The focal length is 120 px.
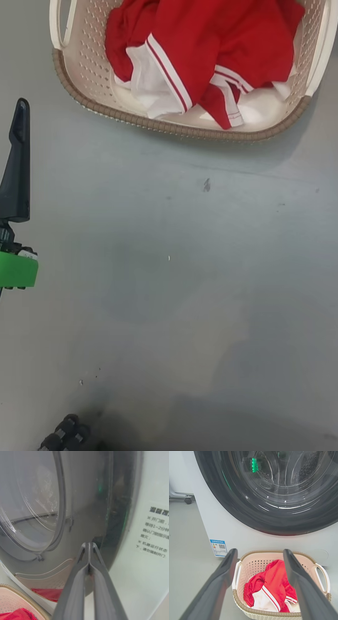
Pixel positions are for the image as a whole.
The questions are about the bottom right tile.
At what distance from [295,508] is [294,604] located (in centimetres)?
31.9

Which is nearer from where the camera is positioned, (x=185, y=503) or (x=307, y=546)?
(x=307, y=546)

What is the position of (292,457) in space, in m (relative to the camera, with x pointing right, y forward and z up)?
(0.115, 0.335, 0.230)

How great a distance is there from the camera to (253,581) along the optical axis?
421 millimetres

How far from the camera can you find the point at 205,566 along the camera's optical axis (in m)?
0.51

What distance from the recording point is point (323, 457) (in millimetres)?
309

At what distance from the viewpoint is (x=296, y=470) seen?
0.35m

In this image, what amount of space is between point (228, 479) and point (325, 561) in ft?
1.69

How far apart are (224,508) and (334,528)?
0.40 metres

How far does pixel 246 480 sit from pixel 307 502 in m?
0.20

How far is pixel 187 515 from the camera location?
85.1 centimetres

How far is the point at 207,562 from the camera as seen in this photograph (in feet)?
1.74

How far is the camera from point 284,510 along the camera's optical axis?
37.7 centimetres

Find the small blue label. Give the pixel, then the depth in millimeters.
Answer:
(219, 547), 544 millimeters

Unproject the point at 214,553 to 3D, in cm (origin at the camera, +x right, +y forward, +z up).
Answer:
(-18.3, 55.9, -8.5)

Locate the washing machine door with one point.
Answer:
[276,521]

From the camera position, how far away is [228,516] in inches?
17.53

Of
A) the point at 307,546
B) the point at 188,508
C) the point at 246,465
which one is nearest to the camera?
the point at 246,465

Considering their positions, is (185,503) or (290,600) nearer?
(290,600)
